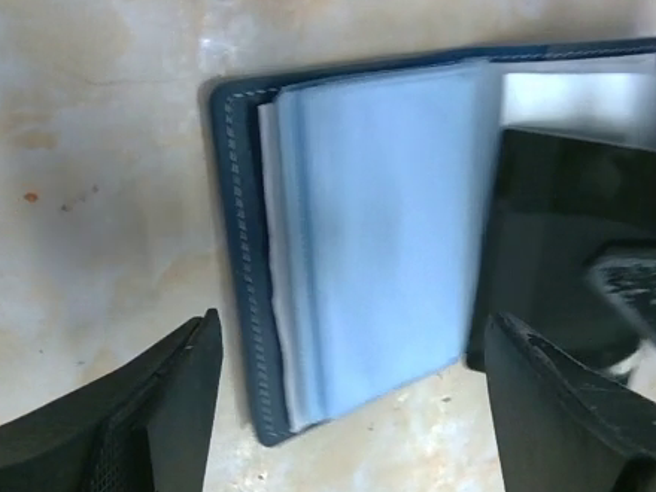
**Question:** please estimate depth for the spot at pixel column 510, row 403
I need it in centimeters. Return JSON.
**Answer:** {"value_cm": 12.1}

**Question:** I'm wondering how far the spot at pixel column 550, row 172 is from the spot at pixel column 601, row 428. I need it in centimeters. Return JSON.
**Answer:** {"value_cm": 12.1}

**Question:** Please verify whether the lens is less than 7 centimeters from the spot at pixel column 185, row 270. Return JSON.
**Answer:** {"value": false}

